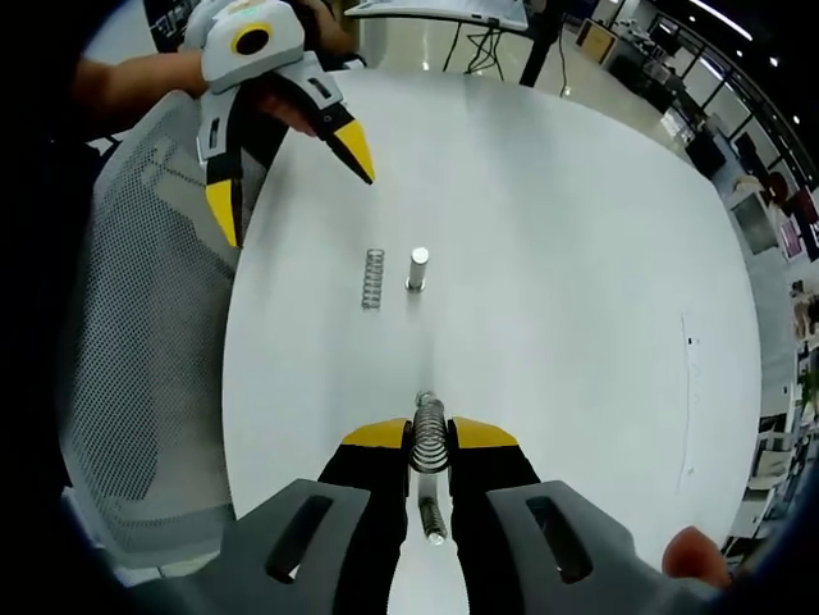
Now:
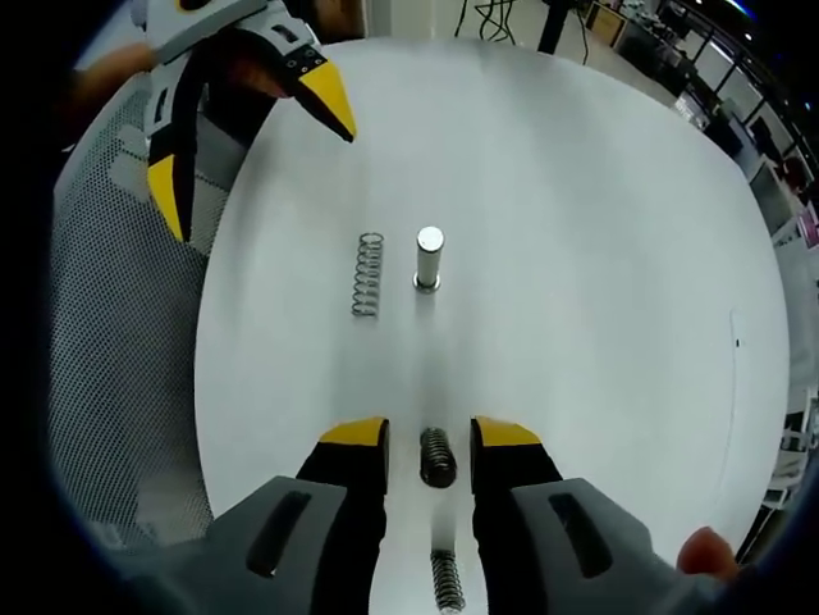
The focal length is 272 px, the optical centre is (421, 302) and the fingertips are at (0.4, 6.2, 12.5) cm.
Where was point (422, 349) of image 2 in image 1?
[412, 334]
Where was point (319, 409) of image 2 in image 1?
[331, 398]
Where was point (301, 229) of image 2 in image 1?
[319, 244]
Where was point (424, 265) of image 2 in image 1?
[414, 273]
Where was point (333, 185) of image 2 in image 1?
[344, 207]
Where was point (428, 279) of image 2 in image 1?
[416, 283]
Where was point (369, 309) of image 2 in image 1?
[374, 303]
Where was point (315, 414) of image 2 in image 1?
[327, 403]
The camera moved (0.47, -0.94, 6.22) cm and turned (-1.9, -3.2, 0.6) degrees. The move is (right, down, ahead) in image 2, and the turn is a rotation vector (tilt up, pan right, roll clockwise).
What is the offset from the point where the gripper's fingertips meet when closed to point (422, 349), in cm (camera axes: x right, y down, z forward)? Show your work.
Match in image 1: (412, 334)
Lens distortion: small
Corrected for the turn = (412, 334) rotated by (1.9, 3.2, -0.6) degrees = (427, 325)
Disparity in y = 325 - 349 = -24 px
Pixels from centre = 325 - 302 = 23 px
Depth = (focal length · move down - pixels from centre · move ahead) / disparity = (272 · (-0.94) - 23 · 6.22) / (-24) = (-255.68 - 143.06) / (-24) = -398.74 / (-24) = 16.6 cm
Right of the camera = (x - centre x) · depth / focal length = (422 - 421) · 16.6 / 272 = 0.1 cm
Down from the camera = (y - centre y) · depth / focal length = (349 - 302) · 16.6 / 272 = 2.9 cm
From the fingertips = (right, down, depth) - fingertips = (0.1, 2.9, 16.6) - (0.4, 6.2, 12.5) = (-0.3, -3.3, 4.1) cm
Between the fingers? no
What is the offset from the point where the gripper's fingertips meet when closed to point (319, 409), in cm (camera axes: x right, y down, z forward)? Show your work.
Match in image 1: (331, 398)
Lens distortion: too large to triangulate
Estimated depth ≈ 14.9 cm
Right of the camera ≈ -6.2 cm
Down from the camera ≈ 6.5 cm
From the fingertips = (right, down, depth) - fingertips = (-6.2, 6.5, 14.9) - (0.4, 6.2, 12.5) = (-6.6, 0.3, 2.4) cm
Between the fingers? no
